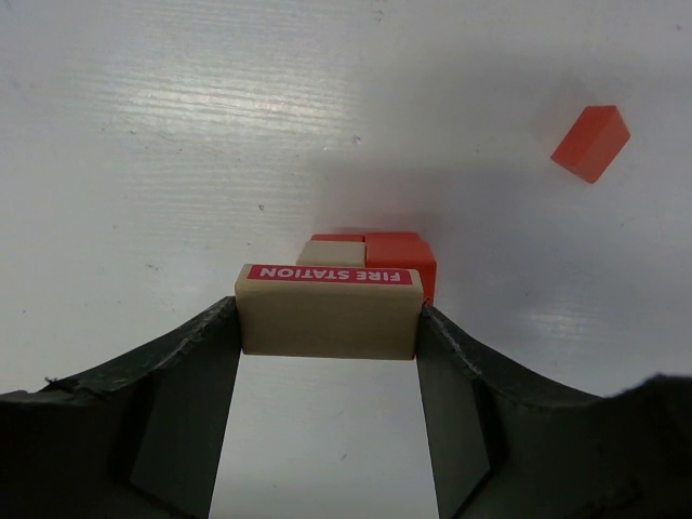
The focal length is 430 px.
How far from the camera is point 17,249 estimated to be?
0.825ft

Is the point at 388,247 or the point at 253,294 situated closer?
the point at 253,294

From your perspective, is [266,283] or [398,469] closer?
[266,283]

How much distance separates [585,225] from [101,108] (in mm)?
266

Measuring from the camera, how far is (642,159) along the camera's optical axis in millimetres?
215

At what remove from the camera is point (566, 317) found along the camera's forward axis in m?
0.25

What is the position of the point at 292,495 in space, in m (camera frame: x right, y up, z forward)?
(-0.039, -0.169, 0.306)

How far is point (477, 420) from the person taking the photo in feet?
0.26

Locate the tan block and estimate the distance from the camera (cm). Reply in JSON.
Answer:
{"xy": [325, 309], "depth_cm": 13.7}

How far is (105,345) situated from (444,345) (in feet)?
0.81

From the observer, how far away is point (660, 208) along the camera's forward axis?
0.732 ft

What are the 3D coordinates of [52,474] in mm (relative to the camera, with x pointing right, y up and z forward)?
(-40, -29, 57)

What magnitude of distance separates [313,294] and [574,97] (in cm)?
16.9

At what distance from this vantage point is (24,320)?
26.8 centimetres

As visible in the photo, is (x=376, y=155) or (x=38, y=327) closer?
(x=376, y=155)

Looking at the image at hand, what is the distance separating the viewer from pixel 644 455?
0.04 m

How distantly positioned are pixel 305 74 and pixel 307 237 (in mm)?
85

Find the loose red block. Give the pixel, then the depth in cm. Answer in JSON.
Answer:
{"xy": [589, 142], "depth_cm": 19.0}

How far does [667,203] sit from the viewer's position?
8.74 inches
